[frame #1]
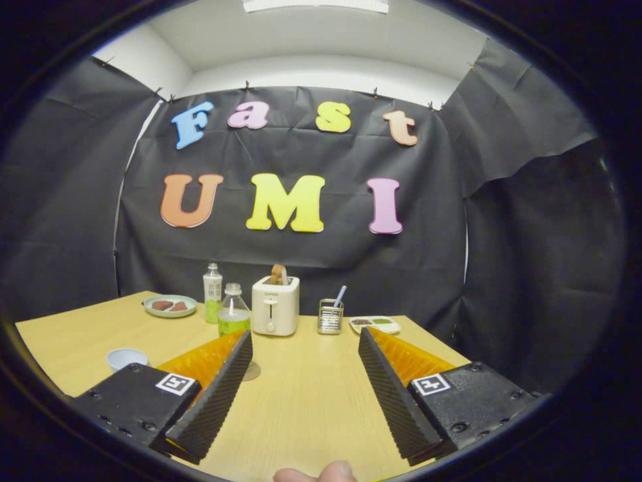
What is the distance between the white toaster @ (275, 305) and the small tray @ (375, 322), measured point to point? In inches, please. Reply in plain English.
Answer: The white toaster @ (275, 305) and the small tray @ (375, 322) are 13.3 inches apart.
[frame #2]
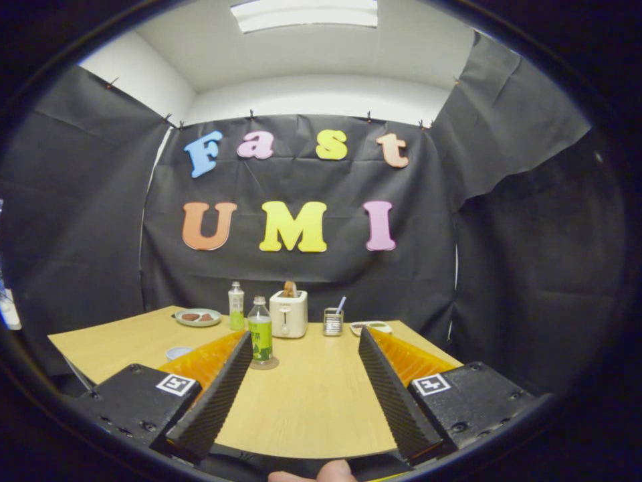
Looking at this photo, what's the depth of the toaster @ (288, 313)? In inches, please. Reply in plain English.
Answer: The toaster @ (288, 313) has a depth from the camera of 27.1 inches.
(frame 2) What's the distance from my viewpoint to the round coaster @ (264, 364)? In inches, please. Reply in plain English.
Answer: The estimated depth of the round coaster @ (264, 364) from the camera is 17.9 inches.
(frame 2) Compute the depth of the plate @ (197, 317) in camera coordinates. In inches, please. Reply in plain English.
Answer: From where the picture was taken, the plate @ (197, 317) is about 28.9 inches away.
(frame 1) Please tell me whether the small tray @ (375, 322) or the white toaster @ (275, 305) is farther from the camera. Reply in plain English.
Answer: Of the small tray @ (375, 322) and the white toaster @ (275, 305), the one with the larger depth is the small tray.
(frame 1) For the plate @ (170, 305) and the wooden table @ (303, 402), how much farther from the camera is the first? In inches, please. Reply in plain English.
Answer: The depth gap between the wooden table @ (303, 402) and the farther plate @ (170, 305) is 13.0 inches.
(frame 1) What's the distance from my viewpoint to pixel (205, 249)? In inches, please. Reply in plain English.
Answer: The depth at pixel (205, 249) is 32.1 inches.
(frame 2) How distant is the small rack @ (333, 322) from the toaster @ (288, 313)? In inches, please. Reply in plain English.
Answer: The straight-line distance between the toaster @ (288, 313) and the small rack @ (333, 322) is 7.2 inches.
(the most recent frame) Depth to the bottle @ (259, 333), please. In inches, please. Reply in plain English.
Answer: Seen from the camera, the bottle @ (259, 333) lies at a depth of 18.7 inches.
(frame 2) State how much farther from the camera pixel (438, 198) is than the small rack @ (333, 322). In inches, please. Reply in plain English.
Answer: The distance from the camera to pixel (438, 198) minus the distance to the small rack @ (333, 322) comes out to 11.6 inches.
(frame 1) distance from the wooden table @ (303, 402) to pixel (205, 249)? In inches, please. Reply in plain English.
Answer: distance from the wooden table @ (303, 402) to pixel (205, 249) is roughly 30.3 inches
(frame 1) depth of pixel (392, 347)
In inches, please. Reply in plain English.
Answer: Relative to the camera, pixel (392, 347) sits at a depth of 4.5 inches.
